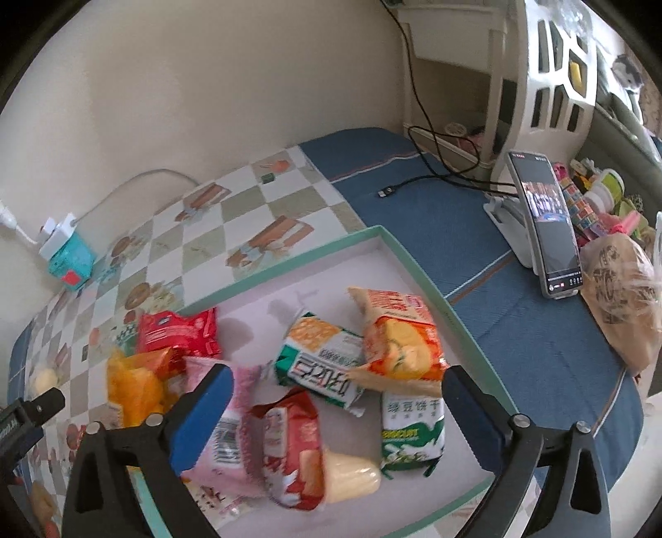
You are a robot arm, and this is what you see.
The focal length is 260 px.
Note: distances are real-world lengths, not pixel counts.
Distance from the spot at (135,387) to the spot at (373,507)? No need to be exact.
19 centimetres
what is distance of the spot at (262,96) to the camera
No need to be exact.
33 centimetres
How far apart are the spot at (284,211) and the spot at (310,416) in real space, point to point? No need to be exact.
25 centimetres
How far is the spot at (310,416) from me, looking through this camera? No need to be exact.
14 centimetres
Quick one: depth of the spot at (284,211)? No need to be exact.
31 centimetres
